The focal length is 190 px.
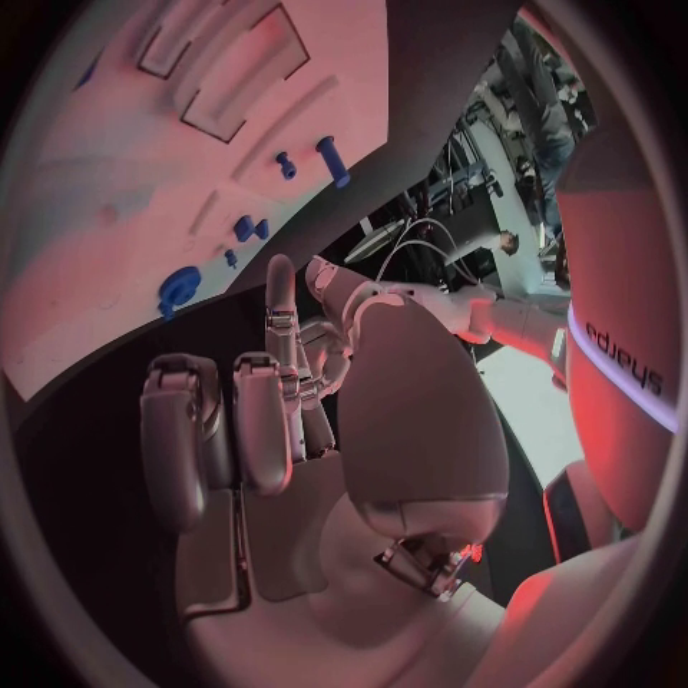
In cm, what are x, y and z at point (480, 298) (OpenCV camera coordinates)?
(35.3, -8.7, 40.6)

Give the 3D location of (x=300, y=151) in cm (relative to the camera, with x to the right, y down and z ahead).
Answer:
(-3.9, -15.0, 15.2)

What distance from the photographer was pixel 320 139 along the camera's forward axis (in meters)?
0.151

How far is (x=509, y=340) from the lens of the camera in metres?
0.368

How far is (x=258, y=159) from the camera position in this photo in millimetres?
130

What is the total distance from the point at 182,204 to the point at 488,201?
1693mm

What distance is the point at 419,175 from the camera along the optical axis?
1.555 feet

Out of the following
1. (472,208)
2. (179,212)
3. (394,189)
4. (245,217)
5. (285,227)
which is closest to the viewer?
(179,212)

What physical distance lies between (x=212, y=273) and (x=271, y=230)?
0.110m

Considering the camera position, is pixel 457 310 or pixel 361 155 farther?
pixel 457 310

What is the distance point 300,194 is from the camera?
0.236 m

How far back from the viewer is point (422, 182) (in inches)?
23.25

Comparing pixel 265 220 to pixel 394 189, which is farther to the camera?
pixel 394 189

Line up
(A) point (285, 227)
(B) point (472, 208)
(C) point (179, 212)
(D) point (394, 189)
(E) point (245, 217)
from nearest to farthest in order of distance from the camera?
1. (C) point (179, 212)
2. (E) point (245, 217)
3. (A) point (285, 227)
4. (D) point (394, 189)
5. (B) point (472, 208)

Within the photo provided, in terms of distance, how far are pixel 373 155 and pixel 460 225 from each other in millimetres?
1340

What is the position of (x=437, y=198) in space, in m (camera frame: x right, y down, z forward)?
(0.752, -0.888, 1.223)

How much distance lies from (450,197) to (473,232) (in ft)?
0.900

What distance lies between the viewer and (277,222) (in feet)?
0.894

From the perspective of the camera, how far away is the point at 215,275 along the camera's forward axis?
0.275m

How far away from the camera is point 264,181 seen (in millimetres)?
162

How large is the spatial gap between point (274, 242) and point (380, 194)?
319 millimetres

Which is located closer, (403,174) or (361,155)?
(361,155)

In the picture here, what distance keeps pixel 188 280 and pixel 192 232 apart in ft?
0.215
